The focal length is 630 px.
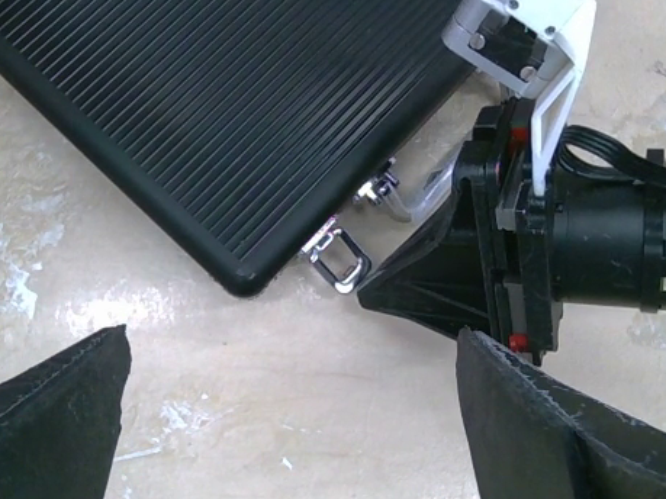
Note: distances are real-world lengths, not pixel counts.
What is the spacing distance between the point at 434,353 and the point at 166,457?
161mm

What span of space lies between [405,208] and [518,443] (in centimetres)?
26.2

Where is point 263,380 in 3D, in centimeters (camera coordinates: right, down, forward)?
(-3.9, 7.3, 35.1)

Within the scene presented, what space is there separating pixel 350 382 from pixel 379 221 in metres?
0.094

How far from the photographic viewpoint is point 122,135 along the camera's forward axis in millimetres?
292

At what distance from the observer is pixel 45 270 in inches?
13.52

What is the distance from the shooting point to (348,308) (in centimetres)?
36.0

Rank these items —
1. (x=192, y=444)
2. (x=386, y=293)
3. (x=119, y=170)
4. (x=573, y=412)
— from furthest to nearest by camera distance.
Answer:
(x=192, y=444) > (x=386, y=293) > (x=119, y=170) > (x=573, y=412)

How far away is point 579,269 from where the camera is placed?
235 millimetres

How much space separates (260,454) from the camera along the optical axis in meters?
0.347

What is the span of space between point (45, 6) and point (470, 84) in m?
0.238

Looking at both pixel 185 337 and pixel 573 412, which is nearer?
pixel 573 412

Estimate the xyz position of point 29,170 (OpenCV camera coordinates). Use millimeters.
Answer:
(-171, -45, 347)

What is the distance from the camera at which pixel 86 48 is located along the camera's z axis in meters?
0.294

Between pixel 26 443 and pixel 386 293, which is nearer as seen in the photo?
pixel 26 443

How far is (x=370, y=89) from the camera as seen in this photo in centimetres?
30.8

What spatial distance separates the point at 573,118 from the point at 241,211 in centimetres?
22.4

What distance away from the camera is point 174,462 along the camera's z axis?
1.120ft

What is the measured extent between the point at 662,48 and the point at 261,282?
1.001ft

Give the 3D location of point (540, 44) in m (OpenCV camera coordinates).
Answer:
(0.067, -0.066, 0.200)

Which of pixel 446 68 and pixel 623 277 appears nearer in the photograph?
pixel 623 277

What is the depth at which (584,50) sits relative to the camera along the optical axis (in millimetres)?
198

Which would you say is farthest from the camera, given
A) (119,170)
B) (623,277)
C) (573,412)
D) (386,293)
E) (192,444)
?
(192,444)
